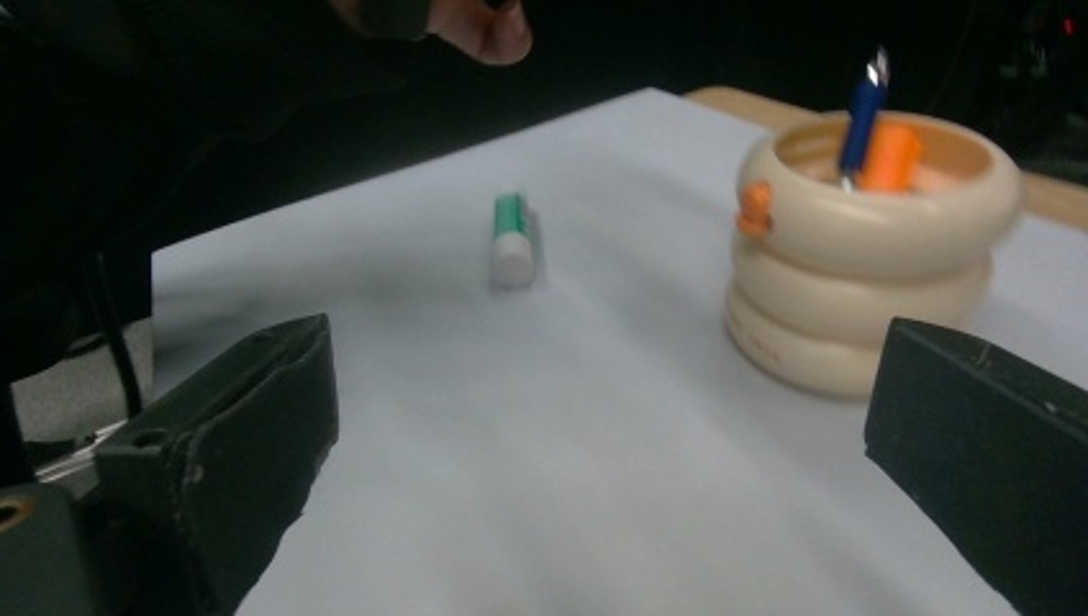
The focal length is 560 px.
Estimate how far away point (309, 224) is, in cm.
44.9
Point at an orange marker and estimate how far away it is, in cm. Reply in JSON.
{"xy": [894, 155], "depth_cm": 24.2}
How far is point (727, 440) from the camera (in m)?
0.241
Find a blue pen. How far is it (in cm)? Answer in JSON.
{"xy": [871, 91], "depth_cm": 24.0}
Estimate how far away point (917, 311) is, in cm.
21.2
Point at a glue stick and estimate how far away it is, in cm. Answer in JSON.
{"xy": [511, 245], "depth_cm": 34.0}
